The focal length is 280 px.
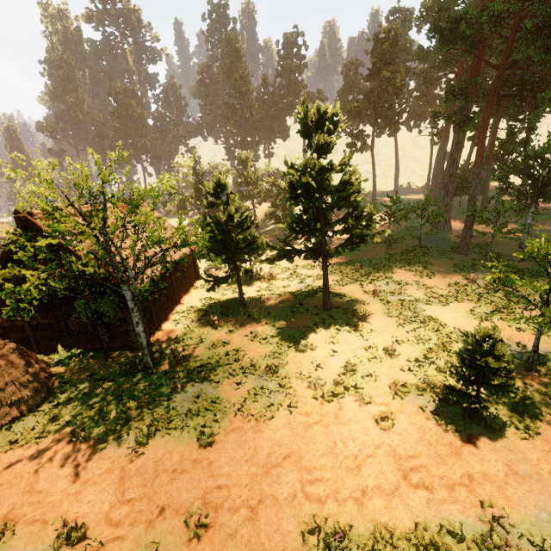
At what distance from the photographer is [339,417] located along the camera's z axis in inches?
408

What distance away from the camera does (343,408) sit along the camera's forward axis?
10742 mm

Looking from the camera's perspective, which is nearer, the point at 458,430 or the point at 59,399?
the point at 458,430

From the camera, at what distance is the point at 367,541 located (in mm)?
6844

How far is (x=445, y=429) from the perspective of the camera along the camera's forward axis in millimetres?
9234

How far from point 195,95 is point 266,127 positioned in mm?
24956

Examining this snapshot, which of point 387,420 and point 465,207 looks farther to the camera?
point 465,207

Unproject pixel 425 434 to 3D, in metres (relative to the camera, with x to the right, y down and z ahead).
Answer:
(5.03, 5.32, 9.23)

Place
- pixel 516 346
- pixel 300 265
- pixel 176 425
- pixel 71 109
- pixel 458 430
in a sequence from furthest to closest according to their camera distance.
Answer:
1. pixel 71 109
2. pixel 300 265
3. pixel 516 346
4. pixel 176 425
5. pixel 458 430

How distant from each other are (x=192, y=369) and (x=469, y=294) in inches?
690

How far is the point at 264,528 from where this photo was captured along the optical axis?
7398 mm

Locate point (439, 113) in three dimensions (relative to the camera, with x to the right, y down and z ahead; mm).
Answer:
(15273, -15113, 25656)

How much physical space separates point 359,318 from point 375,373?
14.4ft

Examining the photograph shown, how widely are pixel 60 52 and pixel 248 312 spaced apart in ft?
316

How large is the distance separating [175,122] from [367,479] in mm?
78362

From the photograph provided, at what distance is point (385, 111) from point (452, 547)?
1956 inches

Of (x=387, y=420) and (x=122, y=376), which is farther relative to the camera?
(x=122, y=376)

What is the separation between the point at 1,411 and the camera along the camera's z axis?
1128 centimetres

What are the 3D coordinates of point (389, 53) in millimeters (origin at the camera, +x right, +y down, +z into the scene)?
(16032, -31156, 38719)

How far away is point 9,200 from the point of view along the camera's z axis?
73.0m

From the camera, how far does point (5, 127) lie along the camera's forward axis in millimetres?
67250

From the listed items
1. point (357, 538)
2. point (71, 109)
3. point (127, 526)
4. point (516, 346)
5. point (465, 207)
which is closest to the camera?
point (357, 538)

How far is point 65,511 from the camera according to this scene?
8359 millimetres
